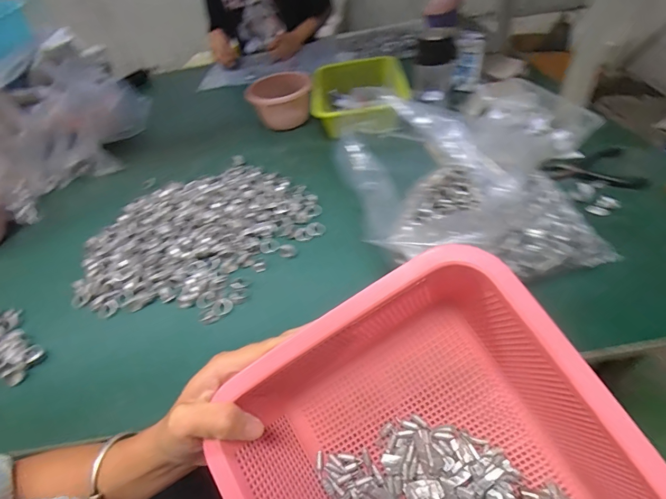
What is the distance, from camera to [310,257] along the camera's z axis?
535mm

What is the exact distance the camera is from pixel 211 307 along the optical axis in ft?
1.614

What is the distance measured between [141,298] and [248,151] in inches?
17.90

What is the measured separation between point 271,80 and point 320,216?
44.3 centimetres

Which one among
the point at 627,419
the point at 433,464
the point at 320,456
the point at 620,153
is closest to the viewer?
the point at 627,419

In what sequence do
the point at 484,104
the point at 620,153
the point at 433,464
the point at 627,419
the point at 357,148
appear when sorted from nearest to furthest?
the point at 627,419, the point at 433,464, the point at 357,148, the point at 620,153, the point at 484,104

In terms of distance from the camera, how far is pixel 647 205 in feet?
1.673

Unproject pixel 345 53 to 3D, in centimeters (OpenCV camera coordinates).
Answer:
(4.0, -60.0, 108.8)

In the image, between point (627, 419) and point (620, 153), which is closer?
point (627, 419)

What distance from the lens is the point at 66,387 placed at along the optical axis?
464 millimetres

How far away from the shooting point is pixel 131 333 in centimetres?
49.2

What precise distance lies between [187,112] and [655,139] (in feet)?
7.235

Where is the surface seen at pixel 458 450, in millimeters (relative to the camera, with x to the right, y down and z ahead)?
(93, 150, 266)

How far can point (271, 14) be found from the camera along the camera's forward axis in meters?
1.127

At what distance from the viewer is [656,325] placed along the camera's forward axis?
39.0 cm

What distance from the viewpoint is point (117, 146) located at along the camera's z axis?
917mm

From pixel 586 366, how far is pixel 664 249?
396 millimetres

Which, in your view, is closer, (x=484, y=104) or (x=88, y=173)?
(x=484, y=104)

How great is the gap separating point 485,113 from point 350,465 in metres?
0.683

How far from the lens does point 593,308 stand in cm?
41.3

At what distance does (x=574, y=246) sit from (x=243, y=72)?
1.068 meters

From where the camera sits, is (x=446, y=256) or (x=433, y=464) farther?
(x=433, y=464)

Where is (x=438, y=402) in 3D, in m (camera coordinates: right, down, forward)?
(0.084, 0.121, 0.282)
